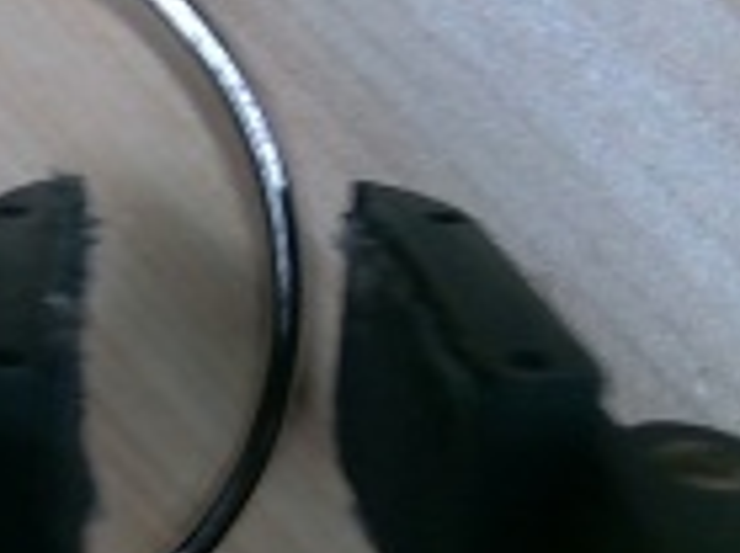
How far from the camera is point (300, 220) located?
0.383 feet

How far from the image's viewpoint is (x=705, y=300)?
0.419 feet

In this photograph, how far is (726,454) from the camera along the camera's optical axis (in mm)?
77

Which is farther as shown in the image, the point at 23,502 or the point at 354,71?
the point at 354,71

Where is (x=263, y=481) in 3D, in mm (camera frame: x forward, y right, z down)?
(118, -11, 21)

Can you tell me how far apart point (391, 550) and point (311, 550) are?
3.4 cm

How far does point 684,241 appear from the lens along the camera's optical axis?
12.7 cm

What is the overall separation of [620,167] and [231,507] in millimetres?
52

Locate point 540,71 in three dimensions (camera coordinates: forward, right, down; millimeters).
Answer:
(121, 16, -21)

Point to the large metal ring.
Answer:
[268,172]

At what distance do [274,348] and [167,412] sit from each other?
12 mm

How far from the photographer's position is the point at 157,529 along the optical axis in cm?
11.6

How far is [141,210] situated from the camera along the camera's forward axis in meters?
0.113

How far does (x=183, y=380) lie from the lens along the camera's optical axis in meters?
0.115

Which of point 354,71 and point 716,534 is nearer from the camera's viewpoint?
point 716,534

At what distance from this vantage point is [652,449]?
3.02 inches

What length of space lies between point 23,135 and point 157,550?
0.044 m
